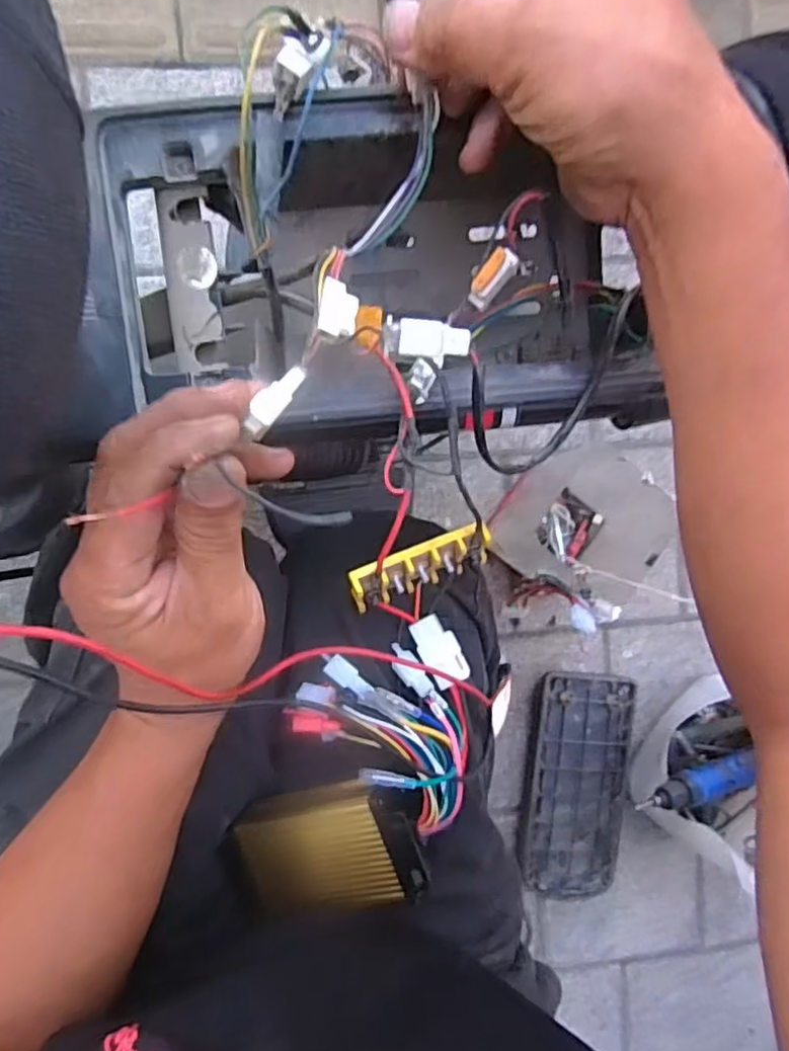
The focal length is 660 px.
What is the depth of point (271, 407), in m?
0.253
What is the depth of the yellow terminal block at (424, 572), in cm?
36.9
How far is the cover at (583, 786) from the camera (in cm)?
87.7
